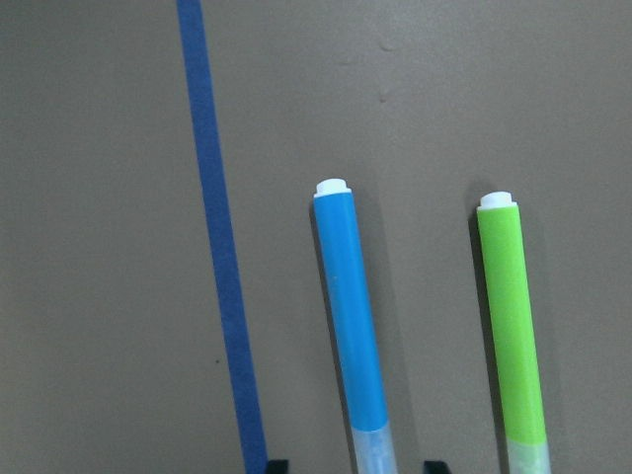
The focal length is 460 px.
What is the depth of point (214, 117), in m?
0.19
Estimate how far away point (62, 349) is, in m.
0.19
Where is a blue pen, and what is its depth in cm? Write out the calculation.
Location: (334, 209)
Opposite edges: (334, 330), (372, 324)
Size in pixels = sqrt((372 - 334)^2 + (330 - 324)^2) = 38 px
Physical size: about 1.5 cm
Depth = focal length * physical size / size in pixels = 460 * 1.5 / 38 = 18.2 cm
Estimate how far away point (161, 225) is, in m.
0.19
